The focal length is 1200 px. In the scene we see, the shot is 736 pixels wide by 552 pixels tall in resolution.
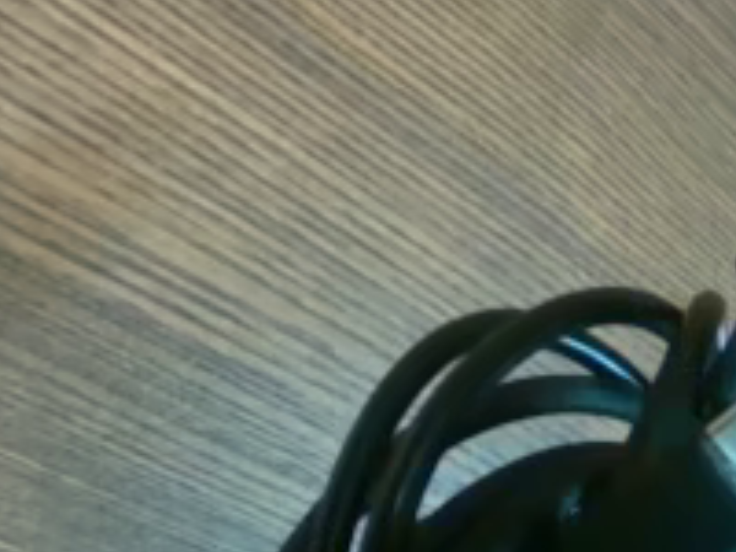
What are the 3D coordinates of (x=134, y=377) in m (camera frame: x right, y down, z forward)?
(-0.041, 0.018, 0.209)

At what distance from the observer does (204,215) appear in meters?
0.211

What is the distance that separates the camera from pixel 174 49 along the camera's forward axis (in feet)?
0.672

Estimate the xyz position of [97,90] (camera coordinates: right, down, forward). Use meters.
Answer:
(-0.045, -0.030, 0.199)

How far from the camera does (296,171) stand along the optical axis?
0.220 meters

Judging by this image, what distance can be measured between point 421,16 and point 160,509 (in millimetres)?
103

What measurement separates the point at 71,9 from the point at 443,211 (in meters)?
0.081

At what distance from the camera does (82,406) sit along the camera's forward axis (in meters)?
0.205

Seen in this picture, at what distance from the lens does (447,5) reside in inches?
9.11

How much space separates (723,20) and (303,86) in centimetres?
10.4

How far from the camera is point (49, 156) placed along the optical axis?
196 millimetres

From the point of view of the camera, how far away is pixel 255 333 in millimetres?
220

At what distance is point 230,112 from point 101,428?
0.060 m

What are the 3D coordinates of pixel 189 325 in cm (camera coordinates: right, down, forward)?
(-3.2, 0.9, 21.3)

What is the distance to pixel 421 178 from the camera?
0.234m

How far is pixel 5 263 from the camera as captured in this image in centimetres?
19.5

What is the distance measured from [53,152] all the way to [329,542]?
11.6 centimetres
